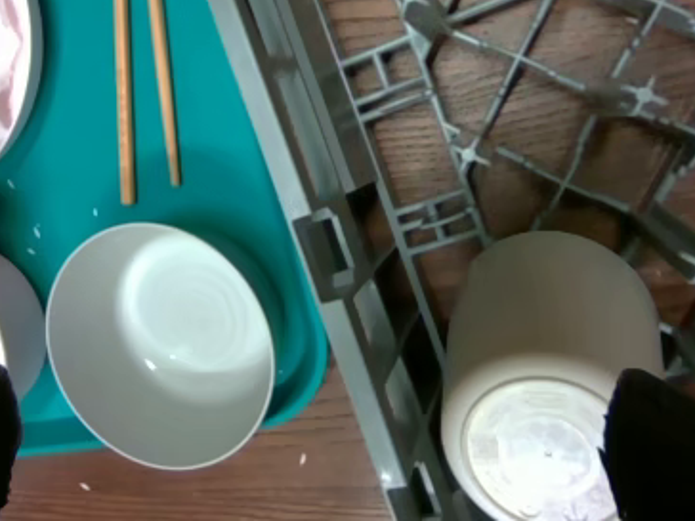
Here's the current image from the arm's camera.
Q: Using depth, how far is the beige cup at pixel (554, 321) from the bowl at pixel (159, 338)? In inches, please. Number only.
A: 8.8
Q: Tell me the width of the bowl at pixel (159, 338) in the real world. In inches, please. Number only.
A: 4.1
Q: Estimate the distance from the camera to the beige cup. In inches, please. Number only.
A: 6.8
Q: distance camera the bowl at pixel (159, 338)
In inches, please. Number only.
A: 13.1
